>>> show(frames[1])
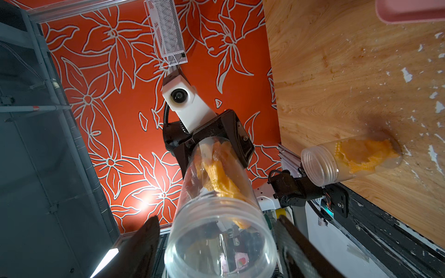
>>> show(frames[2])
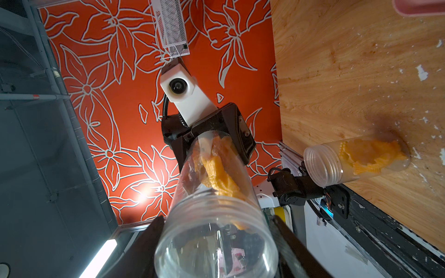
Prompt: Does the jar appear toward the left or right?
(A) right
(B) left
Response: A

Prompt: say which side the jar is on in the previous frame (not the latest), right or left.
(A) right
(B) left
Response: A

